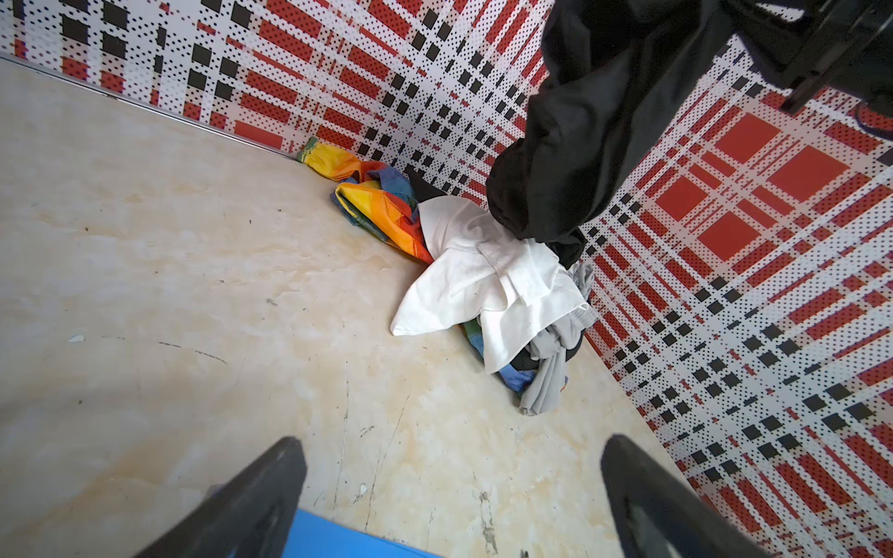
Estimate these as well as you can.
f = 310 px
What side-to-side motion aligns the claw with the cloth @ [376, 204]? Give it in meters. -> Taken left-right from the claw, the cloth @ [376, 204] is located 0.102 m left.
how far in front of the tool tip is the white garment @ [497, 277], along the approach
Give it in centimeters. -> The forward offset of the white garment @ [497, 277] from the gripper's fingertips along the gripper's axis is 31.1 cm.
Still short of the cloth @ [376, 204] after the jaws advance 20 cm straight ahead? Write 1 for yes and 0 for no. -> 1
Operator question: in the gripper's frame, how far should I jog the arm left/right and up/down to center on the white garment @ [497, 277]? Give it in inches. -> Aligning the claw with the white garment @ [497, 277] in the gripper frame takes 2.6 in right and 4.0 in down.
